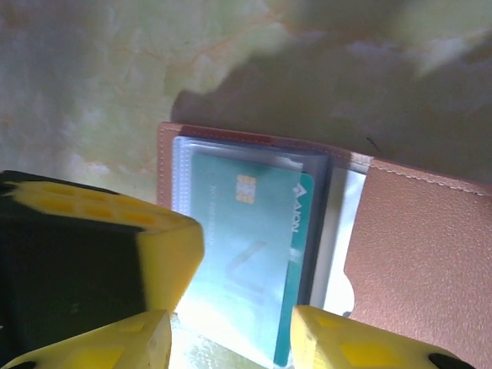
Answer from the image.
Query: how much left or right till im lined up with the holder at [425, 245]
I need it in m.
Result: 0.070 m to the right
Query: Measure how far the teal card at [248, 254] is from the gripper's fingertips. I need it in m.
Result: 0.049 m
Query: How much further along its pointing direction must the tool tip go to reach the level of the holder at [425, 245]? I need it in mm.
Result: 30 mm
